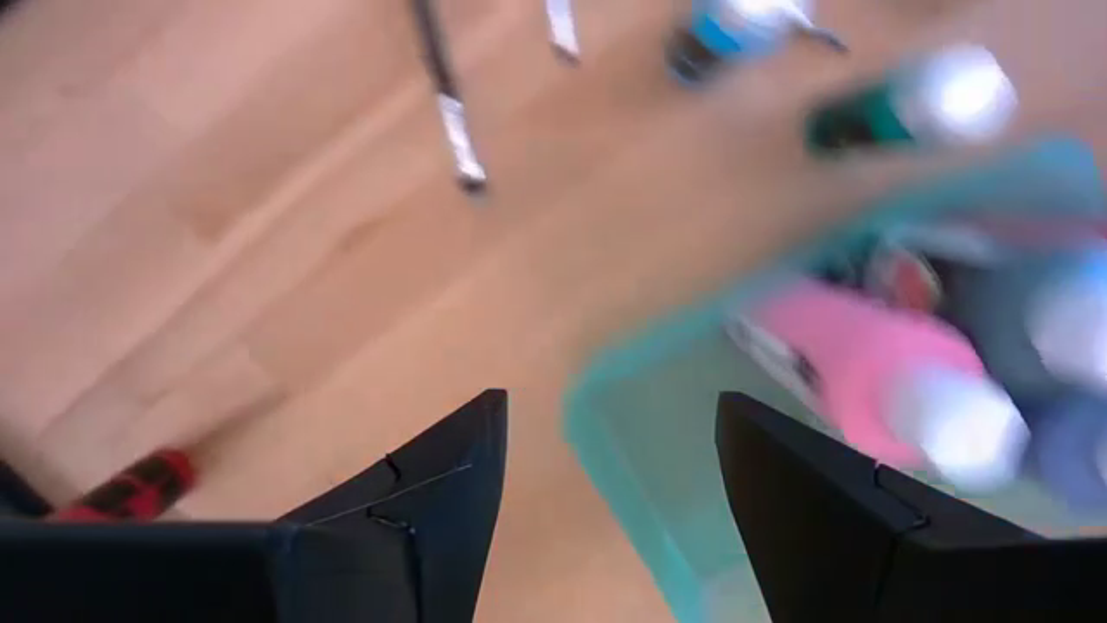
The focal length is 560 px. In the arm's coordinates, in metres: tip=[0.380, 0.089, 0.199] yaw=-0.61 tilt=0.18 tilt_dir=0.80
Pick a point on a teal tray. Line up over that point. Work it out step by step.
Teal tray: at (644, 395)
Going straight down, the gripper lands at: (568, 288)
Offset right in the picture ~ 0.044 m
Offset up in the picture ~ -0.063 m
Picture right, in the arm's axes = (cos(yaw), sin(yaw)) = (cos(-0.61), sin(-0.61)) = (0.820, -0.573)
Picture up, in the arm's axes = (-sin(yaw), cos(yaw)) = (0.573, 0.820)
Move = offset right * picture right + offset up * picture up = 0.044 * (0.820, -0.573) + (-0.063) * (0.573, 0.820) = (0.000, -0.077) m
Target = tip + move = (0.380, 0.089) + (0.000, -0.077) = (0.380, 0.012) m
Length of the move = sqrt(0.000**2 + (-0.077)**2) = 0.077 m
Lined up already (within 0.02 m)? 0.077 >= 0.02, so no
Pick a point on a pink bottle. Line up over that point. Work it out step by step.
Pink bottle: at (874, 362)
Going straight down, the gripper lands at: (568, 288)
Offset right in the picture ~ 0.091 m
Offset up in the picture ~ -0.008 m
Picture right, in the arm's axes = (cos(yaw), sin(yaw)) = (cos(-0.61), sin(-0.61)) = (0.820, -0.573)
Picture up, in the arm's axes = (-sin(yaw), cos(yaw)) = (0.573, 0.820)
Move = offset right * picture right + offset up * picture up = 0.091 * (0.820, -0.573) + (-0.008) * (0.573, 0.820) = (0.070, -0.059) m
Target = tip + move = (0.380, 0.089) + (0.070, -0.059) = (0.450, 0.030) m
Length of the move = sqrt(0.070**2 + (-0.059)**2) = 0.092 m
Lined up already (within 0.02 m)? 0.092 >= 0.02, so no
